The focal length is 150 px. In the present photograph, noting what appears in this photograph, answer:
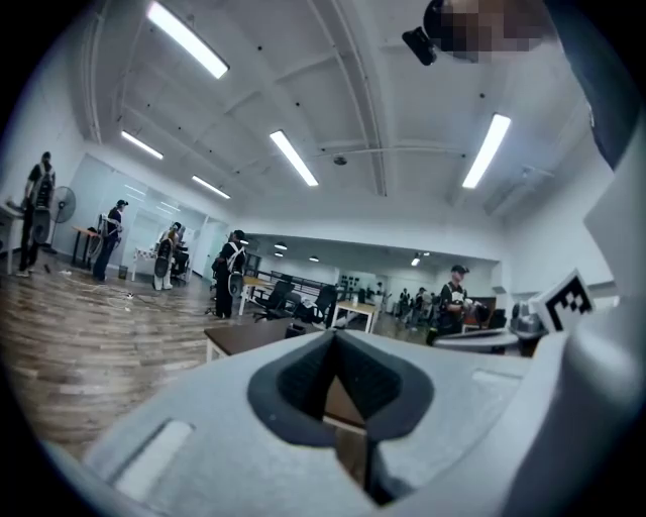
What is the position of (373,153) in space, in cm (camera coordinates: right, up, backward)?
(80.1, 183.9, -236.2)

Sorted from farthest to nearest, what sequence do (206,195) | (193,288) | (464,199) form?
(206,195) → (193,288) → (464,199)

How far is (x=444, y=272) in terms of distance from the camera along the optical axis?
14.506 feet

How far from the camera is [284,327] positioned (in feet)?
3.61

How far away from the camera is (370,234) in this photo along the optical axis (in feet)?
10.80

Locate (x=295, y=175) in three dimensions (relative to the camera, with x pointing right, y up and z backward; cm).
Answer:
(-92.8, 222.6, -380.9)

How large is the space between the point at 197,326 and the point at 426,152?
4.69 m

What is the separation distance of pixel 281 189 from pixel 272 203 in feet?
1.84

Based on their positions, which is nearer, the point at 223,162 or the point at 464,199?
the point at 464,199

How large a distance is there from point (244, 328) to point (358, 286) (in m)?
4.60

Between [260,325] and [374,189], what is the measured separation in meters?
3.48

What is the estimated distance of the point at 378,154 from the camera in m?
2.31

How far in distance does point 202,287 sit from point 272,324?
4.58 meters

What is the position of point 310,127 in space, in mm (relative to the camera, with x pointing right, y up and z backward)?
(-345, 2362, -2279)

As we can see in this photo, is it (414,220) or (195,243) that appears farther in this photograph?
(195,243)

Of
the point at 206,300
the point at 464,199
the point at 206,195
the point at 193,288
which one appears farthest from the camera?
the point at 206,195

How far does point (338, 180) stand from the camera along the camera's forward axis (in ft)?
11.63

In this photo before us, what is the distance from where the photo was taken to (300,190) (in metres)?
4.40

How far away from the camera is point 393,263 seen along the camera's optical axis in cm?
516.0

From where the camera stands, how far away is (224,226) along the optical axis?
5065 mm

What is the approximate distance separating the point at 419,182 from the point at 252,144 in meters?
3.87

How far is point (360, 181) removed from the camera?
11.059 feet

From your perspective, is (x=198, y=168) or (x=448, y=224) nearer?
(x=448, y=224)
